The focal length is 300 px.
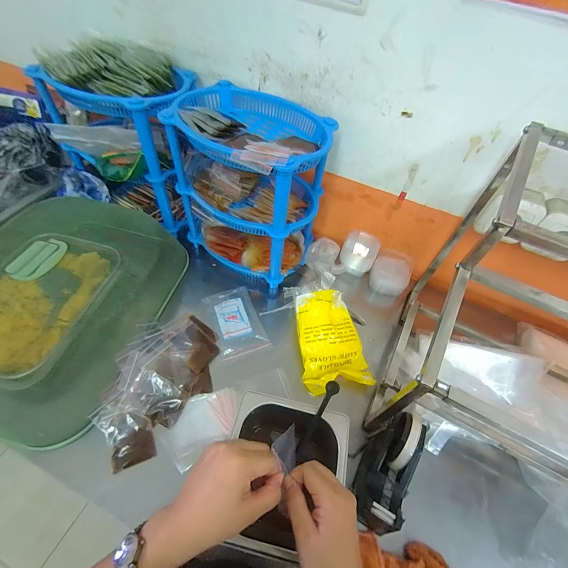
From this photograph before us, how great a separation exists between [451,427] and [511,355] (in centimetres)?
18.0

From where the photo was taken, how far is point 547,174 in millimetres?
476

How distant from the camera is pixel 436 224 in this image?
617 mm

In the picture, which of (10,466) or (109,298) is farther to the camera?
(10,466)

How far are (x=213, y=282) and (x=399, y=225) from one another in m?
0.452

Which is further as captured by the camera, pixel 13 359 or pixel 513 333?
pixel 513 333

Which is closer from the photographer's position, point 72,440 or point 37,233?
point 72,440

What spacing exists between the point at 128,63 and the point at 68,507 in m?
1.363

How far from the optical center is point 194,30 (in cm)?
55.1

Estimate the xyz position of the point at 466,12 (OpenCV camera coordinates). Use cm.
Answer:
(24.0, -35.6, 39.3)

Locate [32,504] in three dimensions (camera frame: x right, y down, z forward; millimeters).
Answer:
(-879, 768, 1045)

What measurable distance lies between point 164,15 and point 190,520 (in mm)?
771

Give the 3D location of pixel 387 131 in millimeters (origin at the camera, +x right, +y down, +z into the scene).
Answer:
(184, -271, 533)

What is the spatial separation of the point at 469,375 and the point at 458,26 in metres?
0.556

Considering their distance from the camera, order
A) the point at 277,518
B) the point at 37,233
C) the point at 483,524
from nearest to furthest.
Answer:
the point at 277,518
the point at 483,524
the point at 37,233

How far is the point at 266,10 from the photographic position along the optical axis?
1.609 feet

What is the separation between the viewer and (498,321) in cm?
70.0

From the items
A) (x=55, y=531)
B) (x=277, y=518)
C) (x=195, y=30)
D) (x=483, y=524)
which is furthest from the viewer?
(x=55, y=531)

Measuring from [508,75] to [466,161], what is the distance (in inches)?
4.94

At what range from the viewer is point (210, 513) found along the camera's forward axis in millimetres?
262

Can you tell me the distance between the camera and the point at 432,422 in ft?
1.699

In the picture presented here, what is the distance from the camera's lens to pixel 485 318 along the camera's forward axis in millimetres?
725

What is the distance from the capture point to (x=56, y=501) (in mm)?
1047
